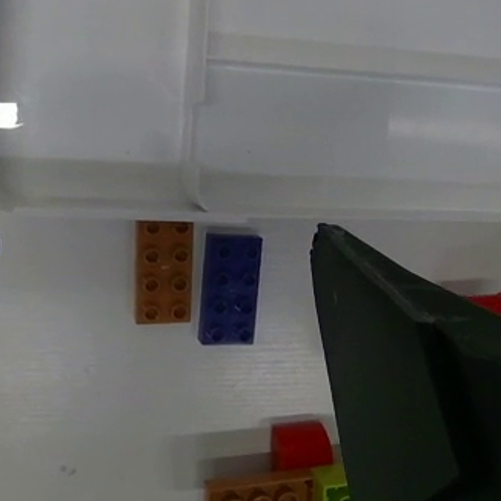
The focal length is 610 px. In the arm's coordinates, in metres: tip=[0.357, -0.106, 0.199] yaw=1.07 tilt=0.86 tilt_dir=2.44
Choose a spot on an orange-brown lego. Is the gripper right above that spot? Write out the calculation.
Orange-brown lego: pixel (165, 245)
Where the gripper would land: (85, 182)
Error right in the image ≈ 0.044 m
Error up in the image ≈ -0.034 m
Image right, in the arm's axes = (cos(yaw), sin(yaw)) = (cos(1.07), sin(1.07)) = (0.480, 0.877)
Image up, in the arm's axes = (-sin(yaw), cos(yaw)) = (-0.877, 0.480)
Move = error right × image right + error up × image up = 0.044 × (0.480, 0.877) + (-0.034) × (-0.877, 0.480) = (0.051, 0.022) m
Target = tip + move = (0.357, -0.106) + (0.051, 0.022) = (0.408, -0.084) m
Length of the move = √(0.051² + 0.022²) = 0.056 m
Lined up (within 0.02 m)? 0.056 ≥ 0.02, so no
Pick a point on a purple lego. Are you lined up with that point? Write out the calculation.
Purple lego: pixel (229, 283)
Where the gripper would land: (85, 182)
Error right in the image ≈ 0.082 m
Error up in the image ≈ -0.058 m
Image right, in the arm's axes = (cos(yaw), sin(yaw)) = (cos(1.07), sin(1.07)) = (0.480, 0.877)
Image up, in the arm's axes = (-sin(yaw), cos(yaw)) = (-0.877, 0.480)
Move = error right × image right + error up × image up = 0.082 × (0.480, 0.877) + (-0.058) × (-0.877, 0.480) = (0.090, 0.044) m
Target = tip + move = (0.357, -0.106) + (0.090, 0.044) = (0.447, -0.062) m
Length of the move = √(0.090² + 0.044²) = 0.100 m
Lined up (within 0.02 m)? 0.100 ≥ 0.02, so no
